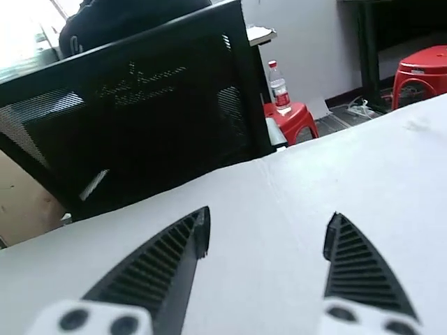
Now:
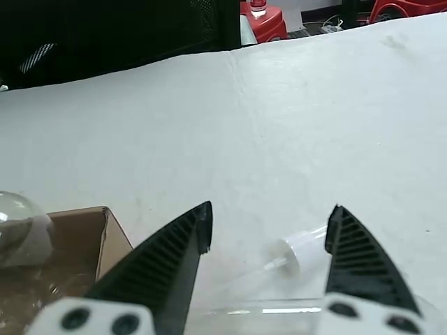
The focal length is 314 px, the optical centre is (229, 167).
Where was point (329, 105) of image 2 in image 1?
[365, 199]
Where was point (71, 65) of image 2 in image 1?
[124, 189]
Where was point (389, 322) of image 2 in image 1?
on the gripper
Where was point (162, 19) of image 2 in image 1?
[198, 139]
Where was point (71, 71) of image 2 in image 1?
[124, 194]
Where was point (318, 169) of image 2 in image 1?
hidden
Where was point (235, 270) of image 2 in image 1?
out of view
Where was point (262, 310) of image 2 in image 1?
out of view
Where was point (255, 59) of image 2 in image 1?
[286, 162]
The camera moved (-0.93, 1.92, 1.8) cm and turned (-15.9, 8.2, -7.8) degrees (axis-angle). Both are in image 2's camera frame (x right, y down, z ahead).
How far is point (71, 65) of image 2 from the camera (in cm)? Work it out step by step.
Match in image 1: (124, 189)
Lens distortion: small
Without the rotation = (124, 189) rotated by (15.9, -8.2, 7.8) degrees = (71, 80)
Disparity in y = 80 - 65 = 15 px
Pixels from centre = 80 - 167 = -87 px
Depth = (focal length * move down - pixels from centre * move ahead) / disparity = (314 * 1.92 - (-87) * 1.8) / 15 = (602.88 - (-156.6)) / 15 = 759.48 / 15 = 50.6 cm
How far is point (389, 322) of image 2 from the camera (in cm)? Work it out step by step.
Match in image 1: it moves with the camera, so can't triangulate
Depth by eye: about 7.0 cm
